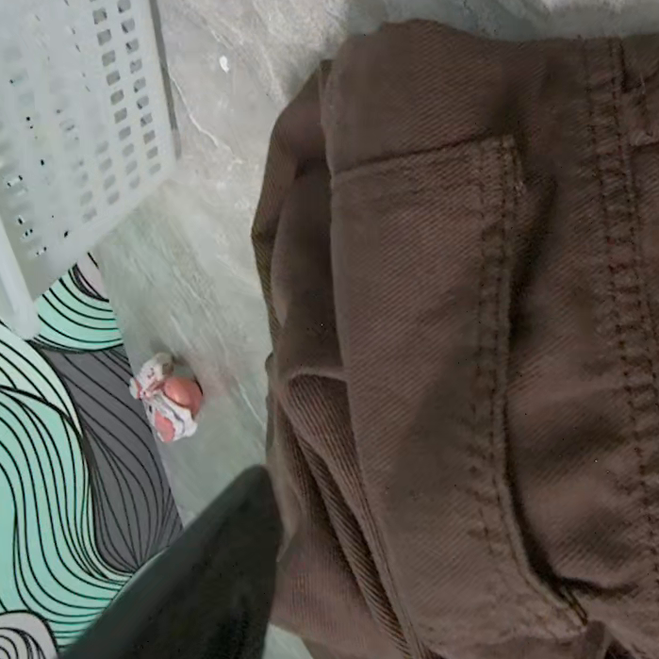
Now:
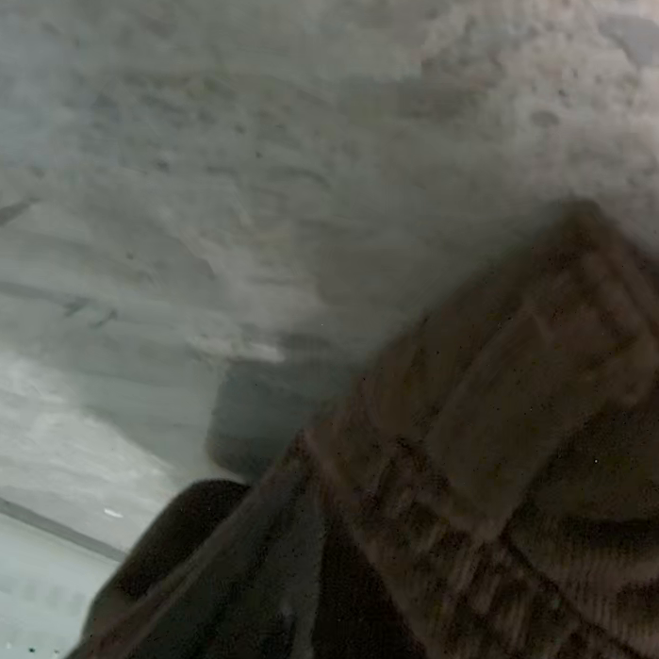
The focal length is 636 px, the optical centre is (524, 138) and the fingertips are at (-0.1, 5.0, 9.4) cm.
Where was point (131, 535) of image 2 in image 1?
[216, 90]
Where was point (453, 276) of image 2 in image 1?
[657, 17]
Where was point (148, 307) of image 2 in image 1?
out of view
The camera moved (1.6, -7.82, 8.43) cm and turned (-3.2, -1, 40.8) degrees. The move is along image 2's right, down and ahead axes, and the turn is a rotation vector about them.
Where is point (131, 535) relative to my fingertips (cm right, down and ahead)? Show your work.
Same point in image 1: (216, 90)
Lens distortion: small, but non-square pixels can throw off triangulation
Estimated depth ~ 26.0 cm
Right of the camera ~ -16.2 cm
Down from the camera ~ 15.2 cm
Offset = (right, down, depth) - fingertips = (-16.2, 15.2, 26.0) - (-0.1, 5.0, 9.4) = (-16.1, 10.2, 16.6) cm
Between the fingers? no
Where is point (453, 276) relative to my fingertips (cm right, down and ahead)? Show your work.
Same point in image 1: (657, 17)
Lens distortion: small
With the camera's turn undone = (657, 17) rotated by (3.2, 1, -40.8) degrees = (544, -80)
Shift in y = -80 - 276 = -356 px
Pixels from centre = -80 - 138 = -218 px
Depth = (focal length * move down - pixels from centre * move ahead) / shift = (636 * (-7.82) - (-218) * 8.43) / (-356) = (-4973.52 - (-1837.74)) / (-356) = -3135.78 / (-356) = 8.8 cm
Right of the camera = (x - centre x) * depth / focal length = (453 - 524) * 8.8 / 636 = -1.0 cm
Down from the camera = (y - centre y) * depth / focal length = (276 - 138) * 8.8 / 636 = 1.9 cm
Offset = (right, down, depth) - fingertips = (-1.0, 1.9, 8.8) - (-0.1, 5.0, 9.4) = (-0.9, -3.1, -0.6) cm
Between the fingers? no
